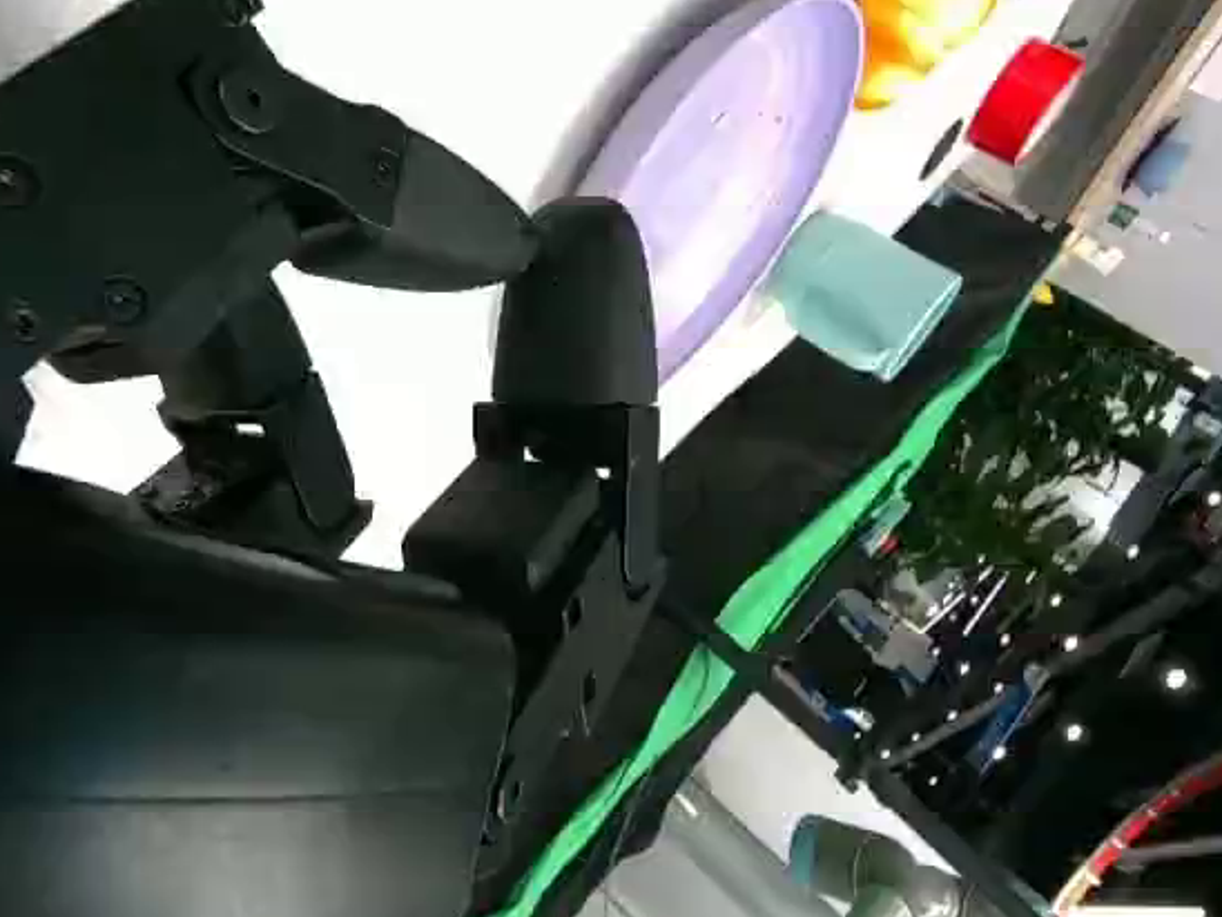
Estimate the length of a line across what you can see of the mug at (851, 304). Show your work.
Real size: about 8.0 cm
Opposite edges: (826, 353), (888, 237)
Size in pixels = sqrt((888 - 826)^2 + (353 - 237)^2) = 132 px
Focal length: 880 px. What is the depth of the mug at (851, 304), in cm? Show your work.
Distance = focal length * real size / size in pixels = 880 * 8.0 / 132 = 53.3 cm
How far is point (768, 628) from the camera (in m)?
1.139
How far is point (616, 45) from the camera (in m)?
0.266
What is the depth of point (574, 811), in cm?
91.4
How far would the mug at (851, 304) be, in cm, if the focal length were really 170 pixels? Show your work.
Distance = focal length * real size / size in pixels = 170 * 8.0 / 132 = 10.3 cm
